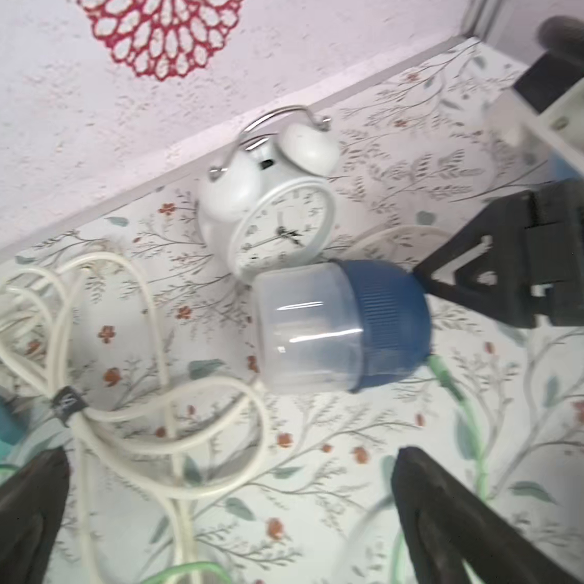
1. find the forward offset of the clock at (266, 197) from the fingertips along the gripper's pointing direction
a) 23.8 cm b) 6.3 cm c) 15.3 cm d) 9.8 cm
c
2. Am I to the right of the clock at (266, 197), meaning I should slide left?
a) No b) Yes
a
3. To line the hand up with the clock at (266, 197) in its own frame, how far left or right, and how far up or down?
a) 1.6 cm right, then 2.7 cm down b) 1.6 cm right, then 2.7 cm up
b
